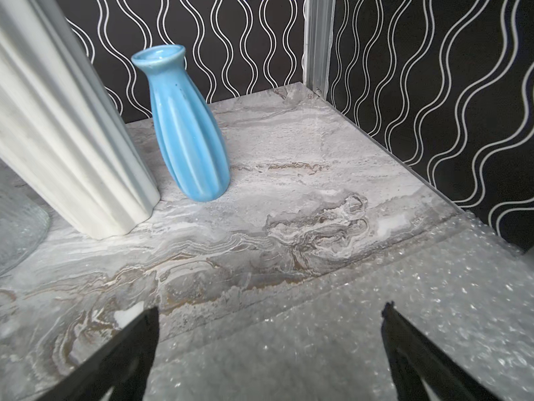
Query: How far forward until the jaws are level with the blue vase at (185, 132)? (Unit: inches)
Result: 4.7in
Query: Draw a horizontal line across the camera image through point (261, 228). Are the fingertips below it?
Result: Yes
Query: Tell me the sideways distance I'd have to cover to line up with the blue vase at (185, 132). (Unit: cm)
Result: Left: 7.3cm
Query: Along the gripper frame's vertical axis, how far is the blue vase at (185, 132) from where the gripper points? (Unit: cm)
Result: Up: 5.0cm
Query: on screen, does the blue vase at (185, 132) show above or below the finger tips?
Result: Above
